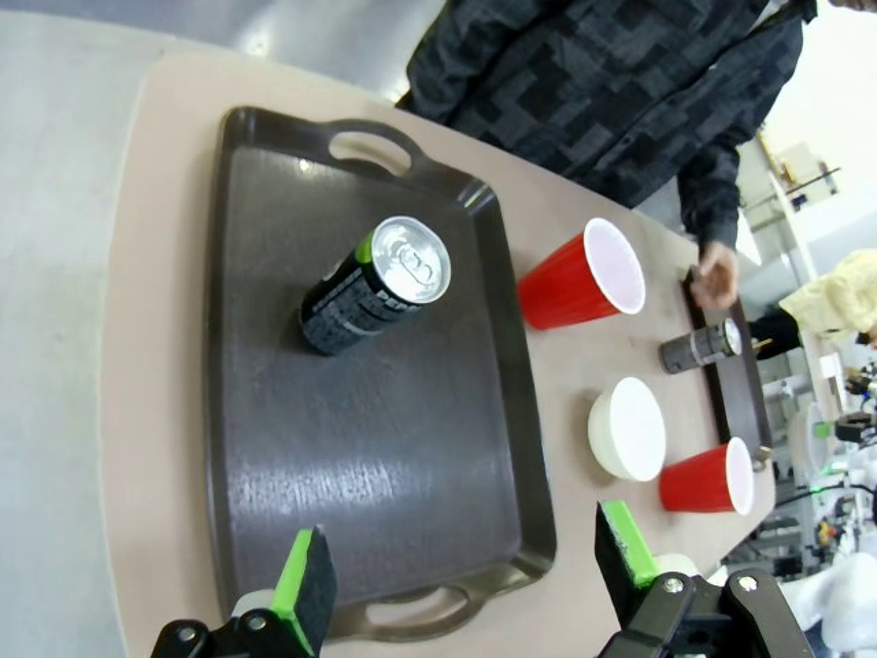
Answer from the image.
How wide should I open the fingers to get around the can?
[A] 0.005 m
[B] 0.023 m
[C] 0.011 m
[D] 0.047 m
[D]
